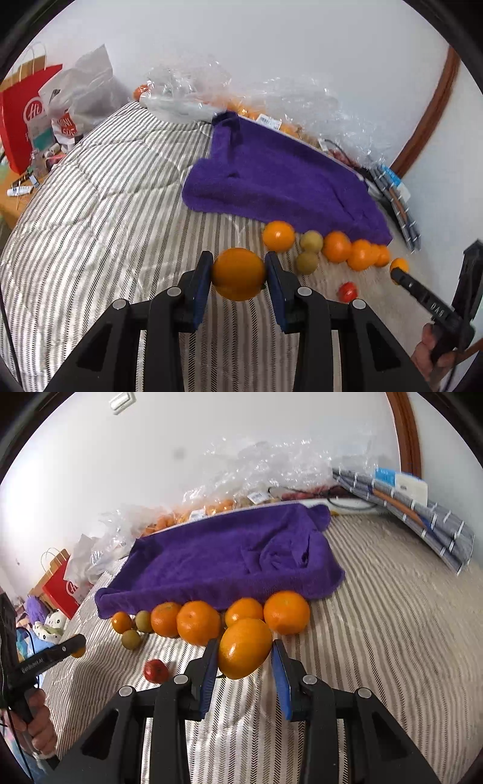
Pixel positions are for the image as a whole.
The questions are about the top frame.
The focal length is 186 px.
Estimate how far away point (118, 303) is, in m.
0.062
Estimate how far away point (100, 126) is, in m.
0.226
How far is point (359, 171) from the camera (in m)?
0.461
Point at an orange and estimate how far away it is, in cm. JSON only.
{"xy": [239, 273], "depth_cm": 9.9}
